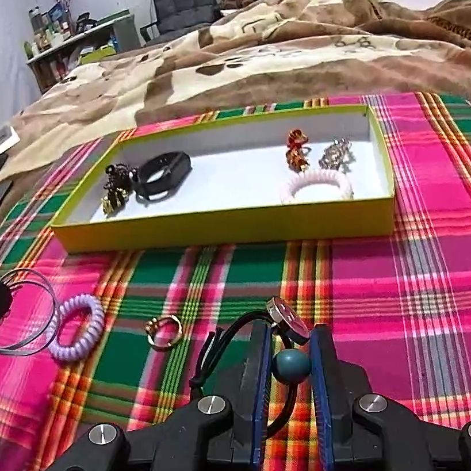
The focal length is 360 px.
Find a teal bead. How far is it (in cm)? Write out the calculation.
Location: (291, 363)
Edge pixels: (292, 348), (292, 385)
Apparent size = 385 - 348 = 37 px
Physical size: about 1.2 cm
Depth = focal length * physical size / apparent size = 360 * 1.2 / 37 = 11.7 cm
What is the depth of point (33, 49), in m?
1.733
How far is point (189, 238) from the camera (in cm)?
25.1
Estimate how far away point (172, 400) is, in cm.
17.1
